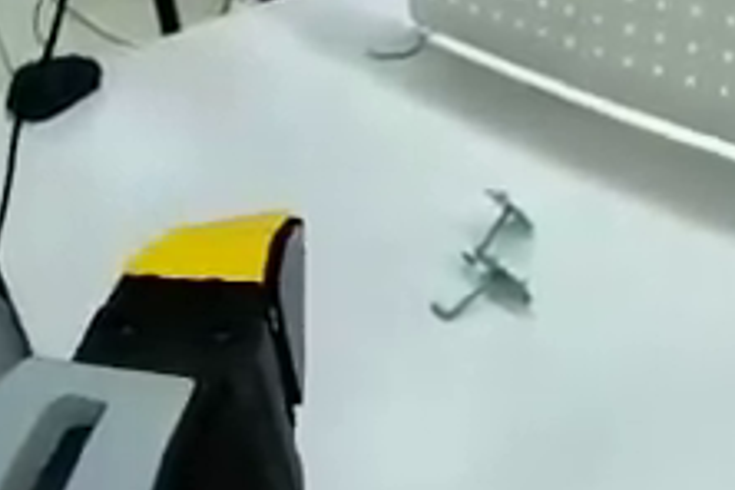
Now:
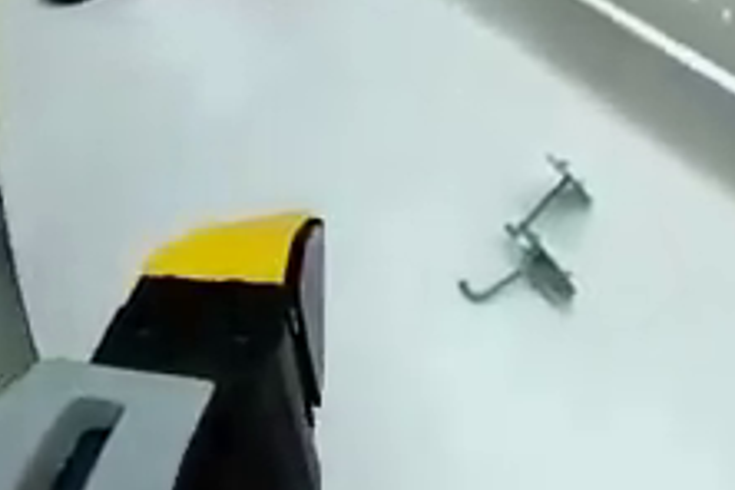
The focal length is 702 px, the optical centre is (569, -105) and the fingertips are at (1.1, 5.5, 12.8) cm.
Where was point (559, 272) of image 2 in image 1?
[517, 284]
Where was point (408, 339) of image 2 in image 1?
[384, 357]
